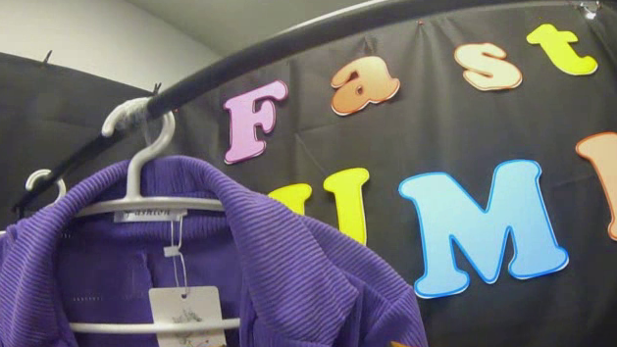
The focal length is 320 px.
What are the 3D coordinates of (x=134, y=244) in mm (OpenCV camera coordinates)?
(-123, 54, 193)

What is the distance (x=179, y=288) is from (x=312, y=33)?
0.201 meters

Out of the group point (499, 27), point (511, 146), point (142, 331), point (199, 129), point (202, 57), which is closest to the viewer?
point (142, 331)

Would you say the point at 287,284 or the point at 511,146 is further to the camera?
the point at 511,146

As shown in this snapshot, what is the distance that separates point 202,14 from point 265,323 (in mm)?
2587

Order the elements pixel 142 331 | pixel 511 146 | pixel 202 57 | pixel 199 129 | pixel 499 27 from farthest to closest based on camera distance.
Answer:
pixel 202 57 → pixel 199 129 → pixel 499 27 → pixel 511 146 → pixel 142 331

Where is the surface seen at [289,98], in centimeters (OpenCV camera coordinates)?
(-6.5, -30.1, 108.5)

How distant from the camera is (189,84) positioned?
0.199m

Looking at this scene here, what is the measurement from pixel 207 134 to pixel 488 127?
98.6 centimetres

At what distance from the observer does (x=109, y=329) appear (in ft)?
0.532

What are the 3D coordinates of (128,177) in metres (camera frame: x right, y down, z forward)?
(-0.132, 0.001, 0.205)

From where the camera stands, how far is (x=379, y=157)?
2.662 feet

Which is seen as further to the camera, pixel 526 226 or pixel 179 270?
pixel 526 226

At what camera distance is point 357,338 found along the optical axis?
0.618ft

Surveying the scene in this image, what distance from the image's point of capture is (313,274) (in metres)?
0.188

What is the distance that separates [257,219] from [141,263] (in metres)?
0.095

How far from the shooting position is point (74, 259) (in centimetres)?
17.2

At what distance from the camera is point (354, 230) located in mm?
750

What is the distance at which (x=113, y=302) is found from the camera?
176mm

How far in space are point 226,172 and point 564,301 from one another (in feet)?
3.515

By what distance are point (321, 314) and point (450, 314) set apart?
1.694 feet

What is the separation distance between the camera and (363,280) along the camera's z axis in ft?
0.691

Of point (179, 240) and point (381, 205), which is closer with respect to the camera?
point (179, 240)
